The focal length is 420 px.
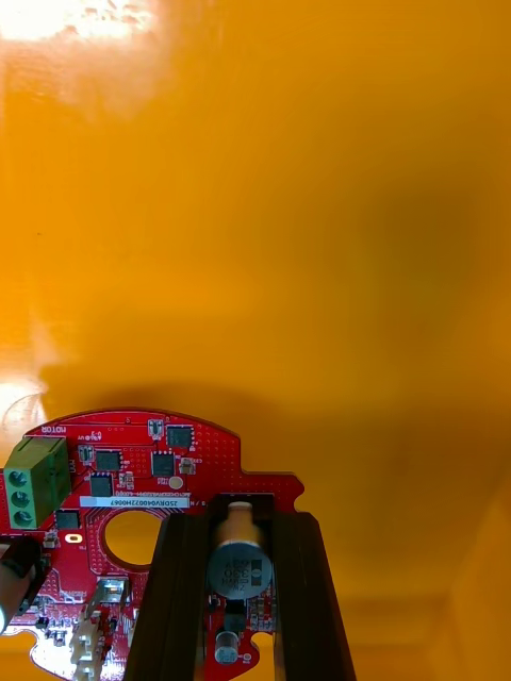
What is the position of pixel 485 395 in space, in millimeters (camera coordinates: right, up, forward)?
(74, -20, 128)

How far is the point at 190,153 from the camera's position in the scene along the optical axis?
0.308 ft

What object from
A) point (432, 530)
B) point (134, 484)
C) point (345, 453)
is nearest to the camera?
point (134, 484)

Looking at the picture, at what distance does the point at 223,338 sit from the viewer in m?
0.116

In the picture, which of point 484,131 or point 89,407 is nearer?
point 484,131

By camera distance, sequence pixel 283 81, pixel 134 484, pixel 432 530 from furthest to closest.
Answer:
pixel 432 530
pixel 134 484
pixel 283 81

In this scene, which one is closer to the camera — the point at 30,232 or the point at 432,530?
the point at 30,232

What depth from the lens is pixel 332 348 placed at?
4.67 inches

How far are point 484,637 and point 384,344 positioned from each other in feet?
0.445

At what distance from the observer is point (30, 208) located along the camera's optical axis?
9.8 centimetres

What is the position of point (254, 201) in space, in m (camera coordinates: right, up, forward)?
(0.002, 0.031, 0.099)

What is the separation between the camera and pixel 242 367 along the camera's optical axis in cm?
12.1

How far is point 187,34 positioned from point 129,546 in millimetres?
158

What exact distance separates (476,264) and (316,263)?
0.042 meters

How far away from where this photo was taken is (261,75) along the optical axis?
8.7 cm

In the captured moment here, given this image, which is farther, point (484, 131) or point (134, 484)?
point (134, 484)

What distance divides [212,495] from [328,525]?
0.062 m

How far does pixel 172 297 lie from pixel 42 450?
0.051 metres

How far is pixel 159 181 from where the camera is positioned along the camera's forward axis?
9.6 centimetres

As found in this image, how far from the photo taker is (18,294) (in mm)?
108

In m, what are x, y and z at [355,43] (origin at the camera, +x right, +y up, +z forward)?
(0.023, 0.059, 0.085)

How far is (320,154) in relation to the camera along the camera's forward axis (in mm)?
95

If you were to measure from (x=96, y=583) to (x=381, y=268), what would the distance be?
11.9 cm
